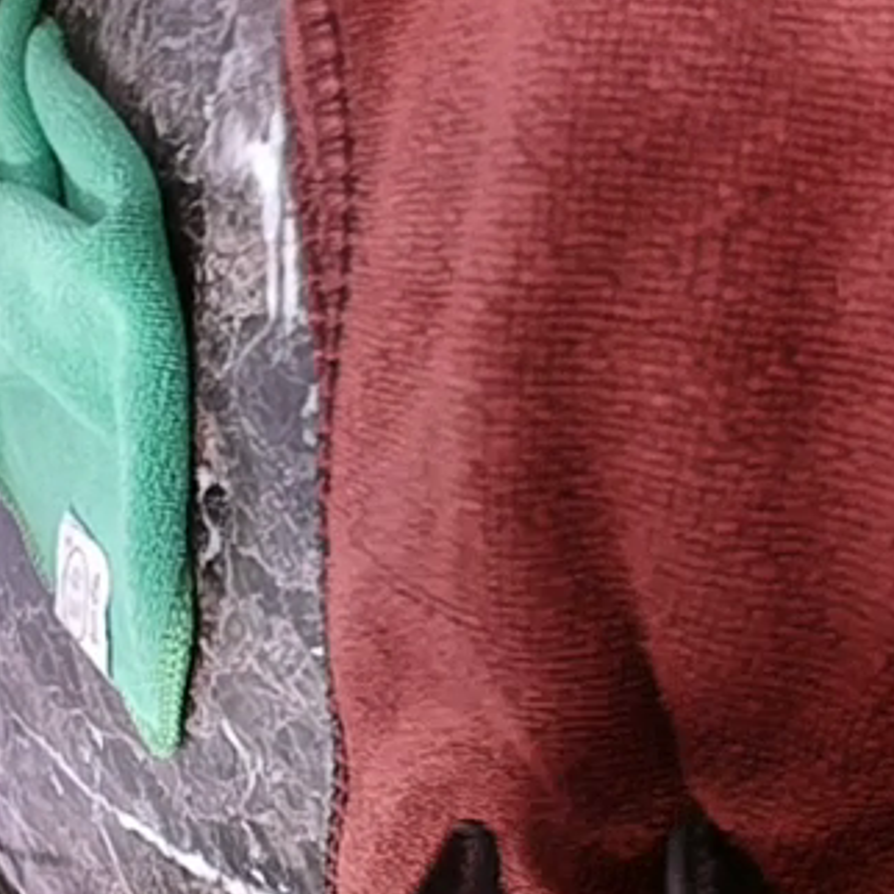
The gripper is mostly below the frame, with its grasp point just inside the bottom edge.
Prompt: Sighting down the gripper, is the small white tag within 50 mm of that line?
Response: no

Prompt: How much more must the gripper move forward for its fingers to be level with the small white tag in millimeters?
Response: Approx. 98 mm.

